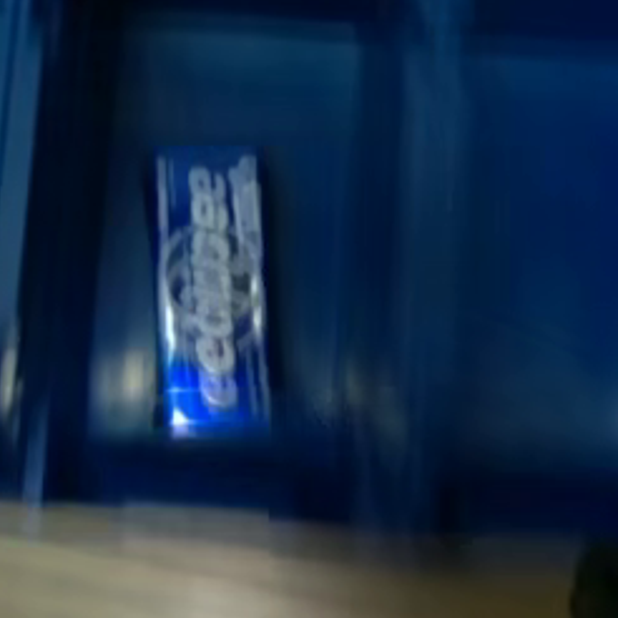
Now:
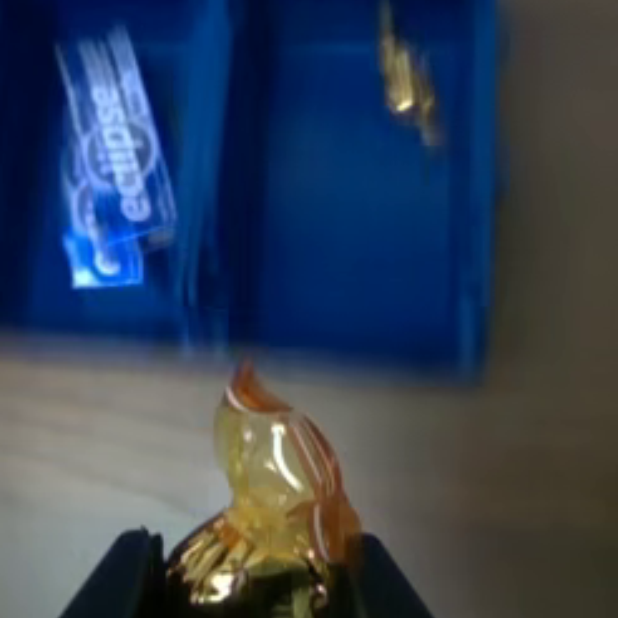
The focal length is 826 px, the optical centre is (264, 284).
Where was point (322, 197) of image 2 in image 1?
[493, 282]
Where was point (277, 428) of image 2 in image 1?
moved
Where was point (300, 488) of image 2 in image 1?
moved
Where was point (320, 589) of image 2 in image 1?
on the gripper
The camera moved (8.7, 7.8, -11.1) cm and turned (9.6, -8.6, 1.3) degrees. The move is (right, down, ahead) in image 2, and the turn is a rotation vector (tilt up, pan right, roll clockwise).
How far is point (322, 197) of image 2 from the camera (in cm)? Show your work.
Match in image 1: (493, 282)
Lens distortion: small
Corrected for the turn = (493, 282) rotated by (-9.6, 8.6, -1.3) degrees = (639, 419)
Parallax in x = 639 - 322 = 317 px
Pixels from centre = 639 - 264 = 375 px
Depth = (focal length * move right - pixels from centre * move ahead) / parallax = (826 * 8.7 - 375 * (-11.1)) / 317 = (7186.2 - (-4162.5)) / 317 = 11348.7 / 317 = 35.8 cm
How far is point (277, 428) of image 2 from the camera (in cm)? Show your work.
Match in image 1: it moved, so can't triangulate
Depth ~ 9.2 cm
